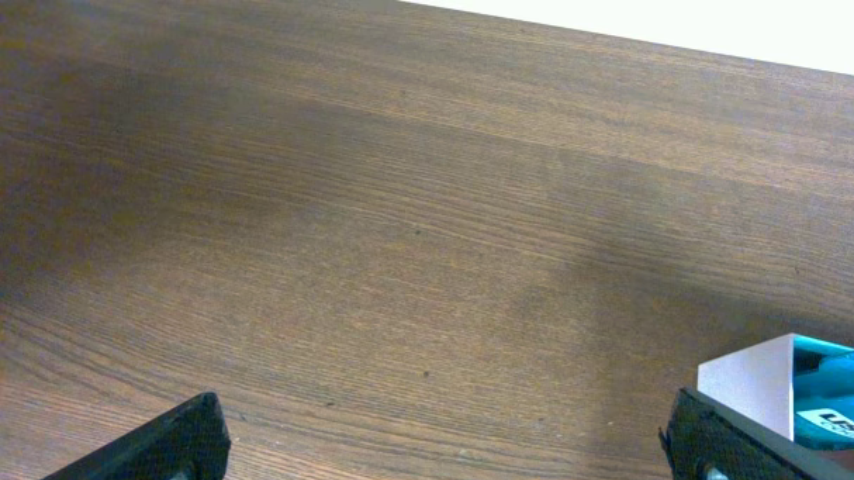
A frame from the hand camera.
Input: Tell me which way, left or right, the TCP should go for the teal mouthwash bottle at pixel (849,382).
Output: Right
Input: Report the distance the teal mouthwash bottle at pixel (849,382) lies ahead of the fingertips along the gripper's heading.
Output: About 0.088 m
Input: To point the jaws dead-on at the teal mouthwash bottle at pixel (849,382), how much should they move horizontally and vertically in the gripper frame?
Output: Right 0.181 m, then down 0.070 m
